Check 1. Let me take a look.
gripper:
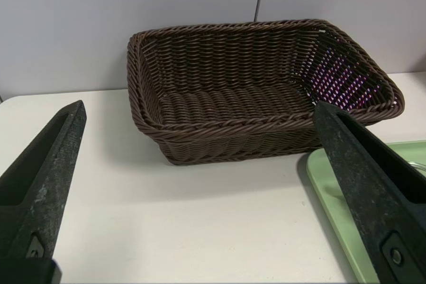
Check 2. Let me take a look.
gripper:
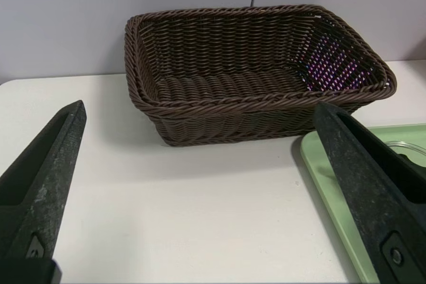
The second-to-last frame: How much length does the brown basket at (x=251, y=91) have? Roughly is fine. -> Approx. 12 inches
